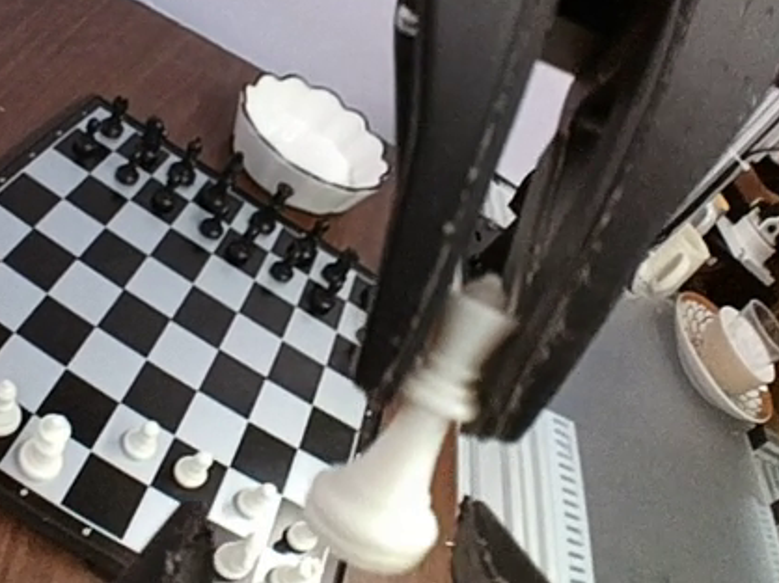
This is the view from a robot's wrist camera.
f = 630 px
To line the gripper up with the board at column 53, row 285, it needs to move 15.0 centimeters left.
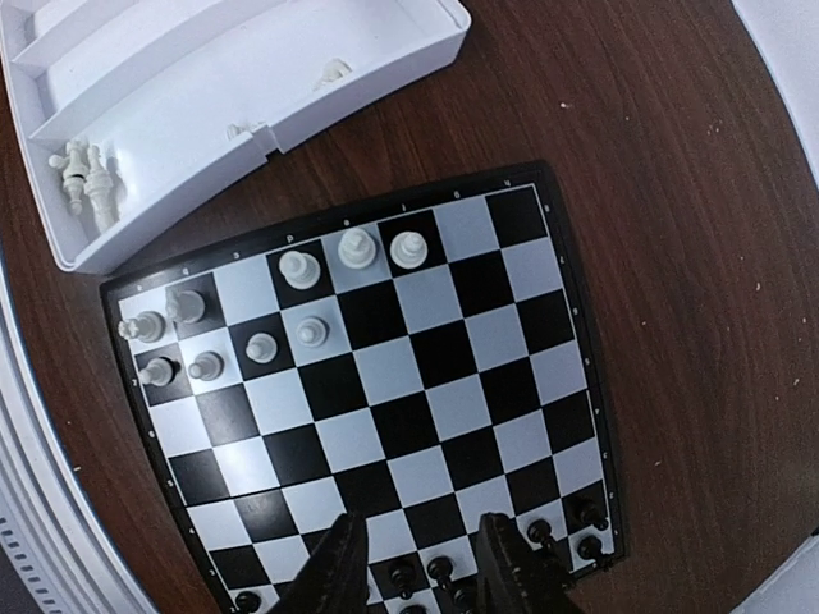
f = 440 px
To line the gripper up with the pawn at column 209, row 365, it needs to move 11.2 centimeters left.
